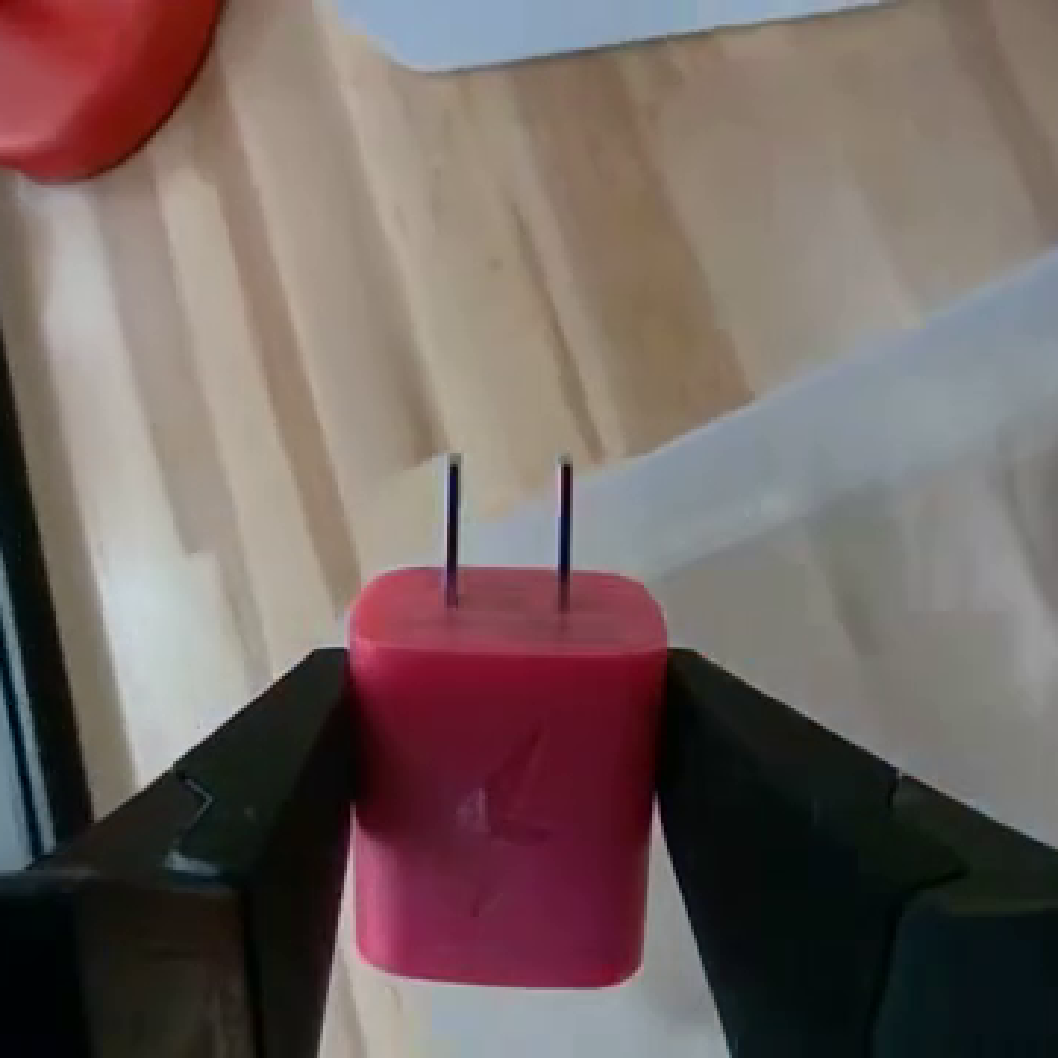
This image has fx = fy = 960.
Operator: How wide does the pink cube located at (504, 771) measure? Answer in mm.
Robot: 29 mm
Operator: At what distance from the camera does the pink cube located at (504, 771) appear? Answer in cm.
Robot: 9.3 cm
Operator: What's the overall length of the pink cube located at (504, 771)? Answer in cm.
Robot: 4.5 cm
